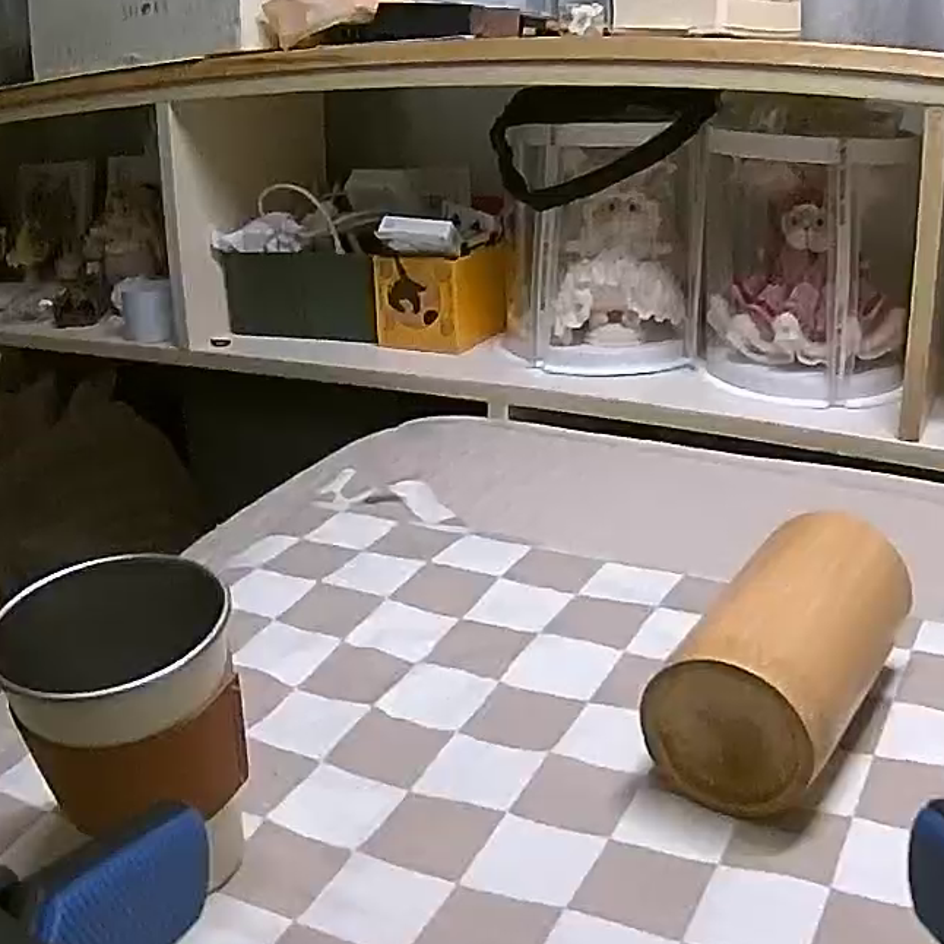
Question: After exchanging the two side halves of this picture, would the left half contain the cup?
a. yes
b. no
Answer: b

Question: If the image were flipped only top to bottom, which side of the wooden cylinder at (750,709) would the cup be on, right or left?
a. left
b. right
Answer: a

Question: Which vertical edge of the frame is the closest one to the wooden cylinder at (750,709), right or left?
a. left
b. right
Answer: b

